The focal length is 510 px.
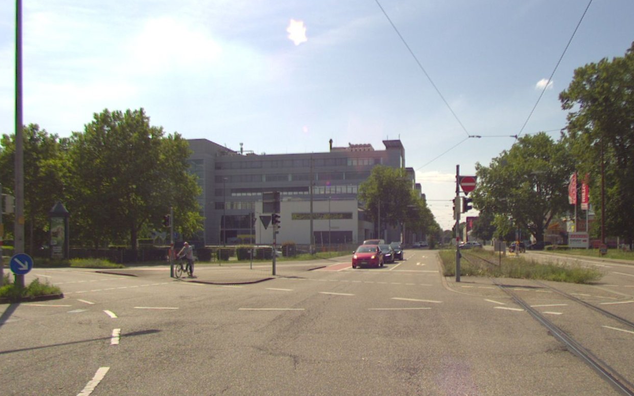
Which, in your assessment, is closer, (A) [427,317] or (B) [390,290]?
(A) [427,317]

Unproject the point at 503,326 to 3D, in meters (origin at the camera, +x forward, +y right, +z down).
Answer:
(8.61, 3.26, 2.18)

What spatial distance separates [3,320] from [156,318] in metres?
3.15

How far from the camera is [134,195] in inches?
2086

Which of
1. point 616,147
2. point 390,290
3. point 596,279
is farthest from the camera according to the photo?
point 616,147

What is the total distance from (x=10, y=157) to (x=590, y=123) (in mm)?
58726

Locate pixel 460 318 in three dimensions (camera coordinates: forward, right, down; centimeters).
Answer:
(965, 280, 228)

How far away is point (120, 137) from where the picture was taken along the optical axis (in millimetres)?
54342

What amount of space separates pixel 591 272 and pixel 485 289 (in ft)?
17.9

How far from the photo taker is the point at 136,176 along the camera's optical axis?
2028 inches

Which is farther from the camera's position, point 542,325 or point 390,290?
point 390,290

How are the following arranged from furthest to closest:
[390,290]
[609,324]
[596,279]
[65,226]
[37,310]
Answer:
1. [65,226]
2. [596,279]
3. [390,290]
4. [37,310]
5. [609,324]

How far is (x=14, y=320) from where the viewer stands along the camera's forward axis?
1109 centimetres

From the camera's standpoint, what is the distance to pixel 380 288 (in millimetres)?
17331

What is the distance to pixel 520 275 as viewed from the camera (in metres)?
20.1

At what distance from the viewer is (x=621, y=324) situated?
8.84 m

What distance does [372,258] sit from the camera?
31.6m

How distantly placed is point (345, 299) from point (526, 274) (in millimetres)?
9937

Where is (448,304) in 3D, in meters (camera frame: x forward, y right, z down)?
(12.05, 3.18, 2.50)

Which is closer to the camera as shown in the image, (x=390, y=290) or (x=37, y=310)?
(x=37, y=310)

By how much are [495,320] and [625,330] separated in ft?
7.08

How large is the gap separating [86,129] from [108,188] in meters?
7.64

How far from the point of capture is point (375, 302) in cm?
1294
